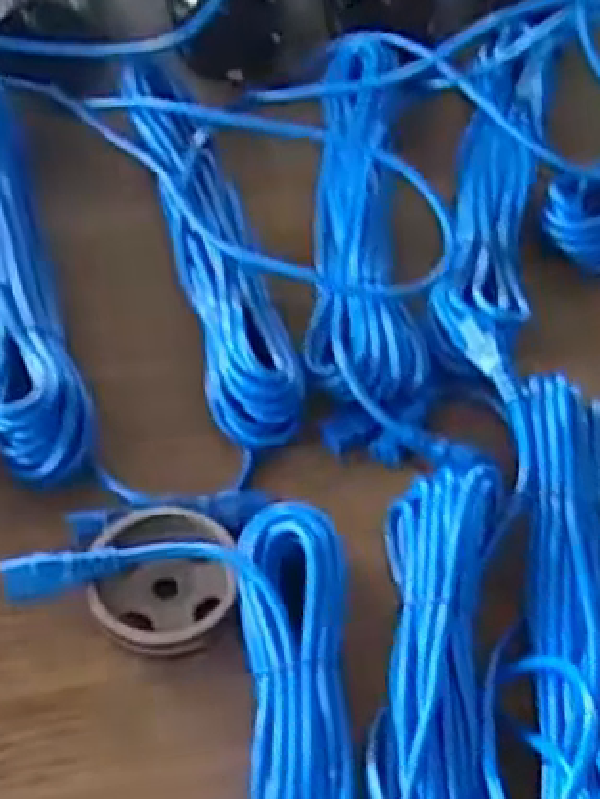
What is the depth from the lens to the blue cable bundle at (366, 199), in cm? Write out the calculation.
Edges: (373, 38), (373, 400)
True size parallel to the image plane ≈ 26.2 cm
Size in the image = 400 - 38 = 362 px
Focal length ≈ 1110 px
Depth = focal length · true size / size in the image = 1110 · 26.2 / 362 = 80.3 cm
